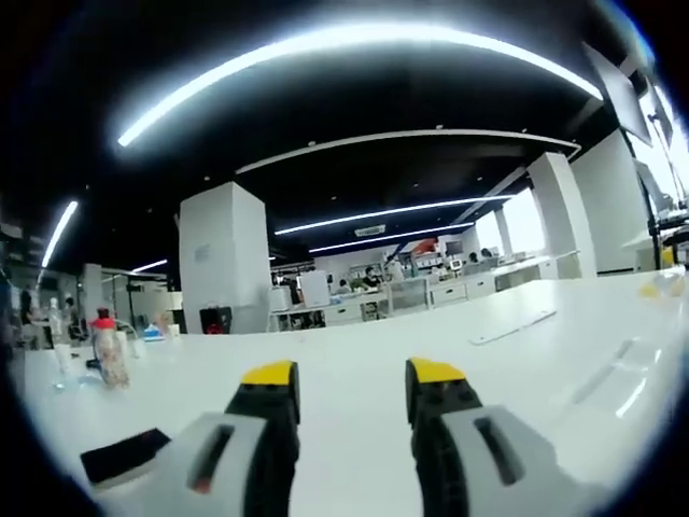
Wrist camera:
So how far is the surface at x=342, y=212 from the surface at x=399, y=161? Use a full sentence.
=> The actual distance between the surface at x=342, y=212 and the surface at x=399, y=161 is close to 1.91 m.
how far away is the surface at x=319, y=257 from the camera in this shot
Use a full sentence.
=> In this image, the depth of the surface at x=319, y=257 is roughly 4.88 m.
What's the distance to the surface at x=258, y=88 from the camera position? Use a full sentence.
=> The distance between the lens and the surface at x=258, y=88 is 1.50 m.
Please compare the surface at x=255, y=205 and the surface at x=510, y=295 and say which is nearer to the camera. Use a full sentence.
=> Between the surface at x=255, y=205 and the surface at x=510, y=295, the lens is nearest to the surface at x=510, y=295.
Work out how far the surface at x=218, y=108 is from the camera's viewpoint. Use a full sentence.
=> The distance from the camera to the surface at x=218, y=108 comes out to 1.54 m.
